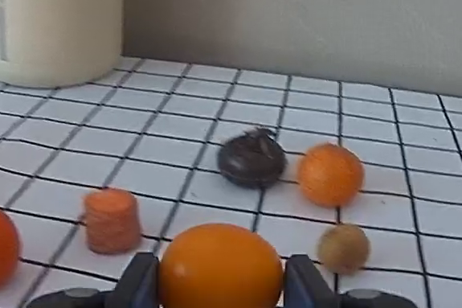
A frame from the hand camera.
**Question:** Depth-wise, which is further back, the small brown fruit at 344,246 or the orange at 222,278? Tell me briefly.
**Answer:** The small brown fruit, I'd say.

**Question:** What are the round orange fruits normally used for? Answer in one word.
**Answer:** Eating

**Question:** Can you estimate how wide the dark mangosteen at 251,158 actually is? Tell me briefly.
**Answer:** Close to 4 cm.

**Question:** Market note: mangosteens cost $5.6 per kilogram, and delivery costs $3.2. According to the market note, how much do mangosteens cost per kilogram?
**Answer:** $5.6 per kilogram

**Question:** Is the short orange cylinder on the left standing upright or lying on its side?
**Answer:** It is standing upright.

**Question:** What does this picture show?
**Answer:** A gripper is at a round orange fruit on a white surface with a black grid, with other fruit-like items and a pale container nearby.

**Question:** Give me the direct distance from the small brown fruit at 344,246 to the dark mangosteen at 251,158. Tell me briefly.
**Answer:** Around 10 cm.

